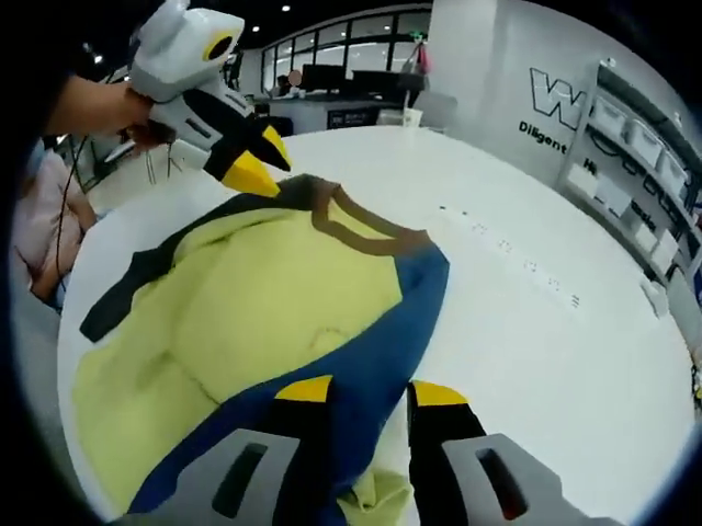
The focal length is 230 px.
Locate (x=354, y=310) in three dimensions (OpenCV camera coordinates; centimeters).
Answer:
(-0.7, 2.6, 16.7)

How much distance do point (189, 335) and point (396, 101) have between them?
2.64 m

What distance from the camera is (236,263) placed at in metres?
0.18

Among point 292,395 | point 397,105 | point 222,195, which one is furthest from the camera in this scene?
point 397,105

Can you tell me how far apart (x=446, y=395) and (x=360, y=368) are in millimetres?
51

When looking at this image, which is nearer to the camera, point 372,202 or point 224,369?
point 224,369

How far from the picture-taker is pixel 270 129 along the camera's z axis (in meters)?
0.17

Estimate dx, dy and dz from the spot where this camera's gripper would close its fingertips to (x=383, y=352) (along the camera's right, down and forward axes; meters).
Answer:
(0.000, -0.010, 0.001)

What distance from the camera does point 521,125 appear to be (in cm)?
149.7

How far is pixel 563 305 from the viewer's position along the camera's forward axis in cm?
19.9

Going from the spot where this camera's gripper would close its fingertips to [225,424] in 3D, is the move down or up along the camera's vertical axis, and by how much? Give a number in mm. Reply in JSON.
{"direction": "down", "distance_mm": 23}

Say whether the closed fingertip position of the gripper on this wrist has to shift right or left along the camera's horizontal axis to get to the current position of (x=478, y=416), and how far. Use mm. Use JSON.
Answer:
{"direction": "right", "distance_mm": 66}

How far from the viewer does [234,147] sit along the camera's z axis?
13.5cm

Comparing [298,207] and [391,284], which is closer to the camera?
[391,284]

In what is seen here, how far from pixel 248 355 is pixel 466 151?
761 mm

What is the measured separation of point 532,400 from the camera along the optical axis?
0.13 m

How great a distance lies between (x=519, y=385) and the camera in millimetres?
136

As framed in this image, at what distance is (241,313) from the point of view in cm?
14.9

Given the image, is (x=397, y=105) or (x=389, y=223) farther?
(x=397, y=105)

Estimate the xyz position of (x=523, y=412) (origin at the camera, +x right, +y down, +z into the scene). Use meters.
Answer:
(0.119, 0.104, 0.120)

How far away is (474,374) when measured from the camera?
0.470 ft

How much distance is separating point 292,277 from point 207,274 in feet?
0.25

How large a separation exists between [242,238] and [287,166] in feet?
0.27

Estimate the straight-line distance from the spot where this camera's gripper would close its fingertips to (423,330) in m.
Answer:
0.04

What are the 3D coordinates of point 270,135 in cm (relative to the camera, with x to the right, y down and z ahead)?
(-8.5, -12.6, 17.1)

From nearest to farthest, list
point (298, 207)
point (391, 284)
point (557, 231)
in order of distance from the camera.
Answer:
point (391, 284) < point (298, 207) < point (557, 231)

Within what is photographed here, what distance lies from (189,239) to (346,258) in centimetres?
16.1
